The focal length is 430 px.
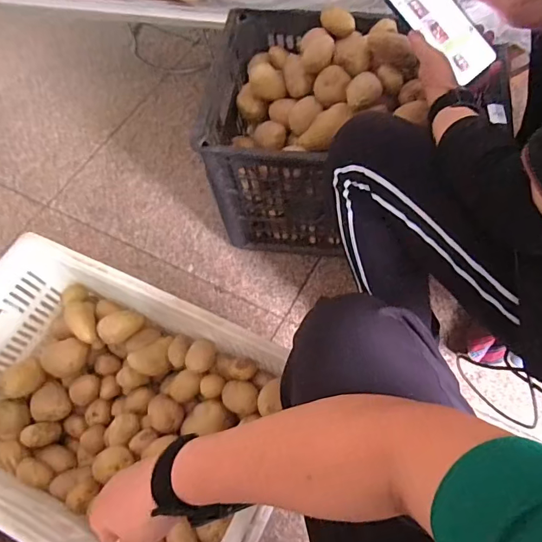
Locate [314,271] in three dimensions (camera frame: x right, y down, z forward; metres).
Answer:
(0.094, 0.003, 0.908)

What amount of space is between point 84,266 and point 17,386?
0.241m

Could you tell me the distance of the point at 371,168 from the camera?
0.539 metres

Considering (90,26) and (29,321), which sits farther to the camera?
(90,26)

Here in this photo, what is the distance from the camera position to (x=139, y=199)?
105.1 centimetres

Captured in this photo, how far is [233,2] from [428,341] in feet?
2.436

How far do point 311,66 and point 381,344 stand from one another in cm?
56.0

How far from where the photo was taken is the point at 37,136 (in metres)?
1.170

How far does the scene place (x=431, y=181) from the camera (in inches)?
19.56

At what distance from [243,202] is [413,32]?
385 mm

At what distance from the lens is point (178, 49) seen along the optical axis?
1.245m

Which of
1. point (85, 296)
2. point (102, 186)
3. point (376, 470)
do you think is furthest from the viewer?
point (102, 186)

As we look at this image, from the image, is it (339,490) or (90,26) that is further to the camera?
(90,26)

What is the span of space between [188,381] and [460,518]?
1.602 ft

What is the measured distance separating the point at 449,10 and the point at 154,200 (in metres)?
0.709

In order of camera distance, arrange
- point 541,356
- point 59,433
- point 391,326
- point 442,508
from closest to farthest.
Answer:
point 442,508
point 391,326
point 541,356
point 59,433

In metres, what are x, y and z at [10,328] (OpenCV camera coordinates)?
(-0.391, 0.091, 0.707)

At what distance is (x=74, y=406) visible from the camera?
733mm

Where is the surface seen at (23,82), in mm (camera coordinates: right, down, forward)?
(-635, -485, 1265)

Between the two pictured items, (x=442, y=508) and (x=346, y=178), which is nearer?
(x=442, y=508)

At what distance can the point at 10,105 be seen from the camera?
1235 mm

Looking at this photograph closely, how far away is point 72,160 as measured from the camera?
1125 millimetres

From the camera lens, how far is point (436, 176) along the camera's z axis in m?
0.492
